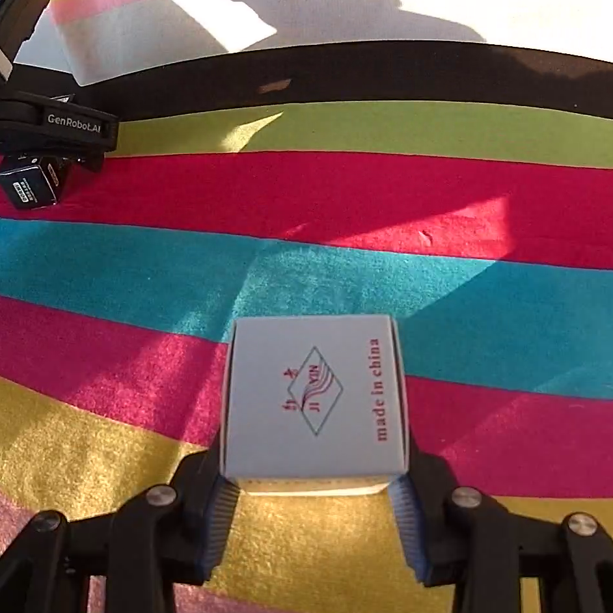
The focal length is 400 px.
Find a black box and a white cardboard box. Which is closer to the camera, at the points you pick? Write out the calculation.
Black box: at (33, 182), depth ≈ 18.5 cm
White cardboard box: at (315, 402), depth ≈ 9.0 cm
Compare the depths: 9.0 < 18.5
Closer to the camera: white cardboard box
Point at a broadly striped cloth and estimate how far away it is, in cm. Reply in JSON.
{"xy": [604, 272], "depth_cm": 15.6}
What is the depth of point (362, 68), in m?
0.201
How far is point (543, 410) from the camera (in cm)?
12.0
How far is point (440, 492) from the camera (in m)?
0.082
